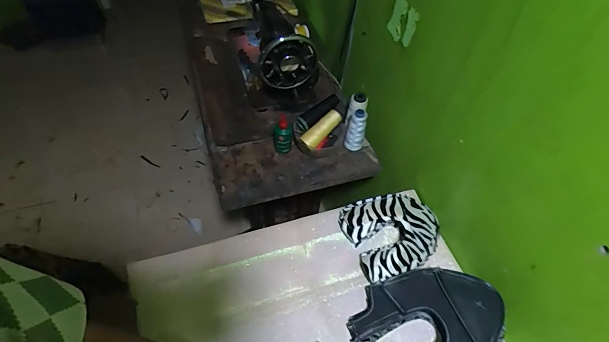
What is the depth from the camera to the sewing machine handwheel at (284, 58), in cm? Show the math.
Edges: (258, 61), (317, 61)
Physical span parallel to the image plane ≈ 13.3 cm
Apparent span = 317 - 258 = 59 px
Focal length ≈ 360 px
Distance from the camera = focal length * physical span / apparent span = 360 * 13.3 / 59 = 81.2 cm
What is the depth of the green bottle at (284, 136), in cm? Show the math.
Edges: (282, 113), (282, 154)
Physical span parallel to the image plane ≈ 9.4 cm
Apparent span = 154 - 113 = 41 px
Distance from the camera = focal length * physical span / apparent span = 360 * 9.4 / 41 = 82.5 cm
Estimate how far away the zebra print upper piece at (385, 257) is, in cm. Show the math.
Edges: (353, 246), (435, 215)
Physical span parallel to the image plane ≈ 17.3 cm
Apparent span = sqrt((435 - 353)^2 + (246 - 215)^2) = 88 px
Distance from the camera = focal length * physical span / apparent span = 360 * 17.3 / 88 = 70.8 cm
